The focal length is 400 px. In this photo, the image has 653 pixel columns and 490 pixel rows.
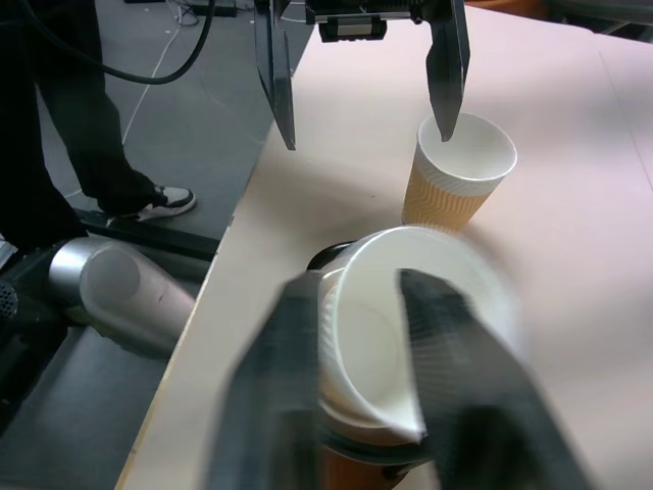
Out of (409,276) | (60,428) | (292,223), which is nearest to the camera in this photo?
(409,276)

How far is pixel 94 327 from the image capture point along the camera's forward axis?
1.263ft

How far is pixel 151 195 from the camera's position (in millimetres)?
1240

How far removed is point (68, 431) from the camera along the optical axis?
907 millimetres

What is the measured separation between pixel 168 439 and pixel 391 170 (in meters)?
0.28

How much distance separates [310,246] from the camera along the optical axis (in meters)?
0.32

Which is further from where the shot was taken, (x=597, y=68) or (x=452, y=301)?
(x=597, y=68)

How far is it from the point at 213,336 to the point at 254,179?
0.15 metres

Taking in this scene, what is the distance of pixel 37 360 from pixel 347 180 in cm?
30.2

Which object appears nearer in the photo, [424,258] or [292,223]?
[424,258]

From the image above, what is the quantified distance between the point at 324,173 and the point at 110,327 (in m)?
0.26

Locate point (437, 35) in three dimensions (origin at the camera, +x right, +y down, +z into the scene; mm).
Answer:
(56, -102, 194)

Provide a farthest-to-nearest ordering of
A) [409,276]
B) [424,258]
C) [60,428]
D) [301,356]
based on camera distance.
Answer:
[60,428]
[424,258]
[409,276]
[301,356]

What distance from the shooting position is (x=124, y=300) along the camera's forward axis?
393 mm

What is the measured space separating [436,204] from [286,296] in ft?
0.77

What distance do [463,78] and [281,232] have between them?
0.619ft

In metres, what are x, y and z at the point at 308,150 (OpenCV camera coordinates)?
(-0.012, -0.092, 0.387)

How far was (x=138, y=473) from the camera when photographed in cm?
22.6

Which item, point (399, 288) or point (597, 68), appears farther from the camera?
point (597, 68)

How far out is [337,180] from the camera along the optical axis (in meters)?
0.37

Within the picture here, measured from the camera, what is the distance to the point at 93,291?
36.8cm

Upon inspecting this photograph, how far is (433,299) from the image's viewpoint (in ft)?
0.26

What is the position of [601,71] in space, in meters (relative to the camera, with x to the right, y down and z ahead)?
(0.376, -0.234, 0.535)
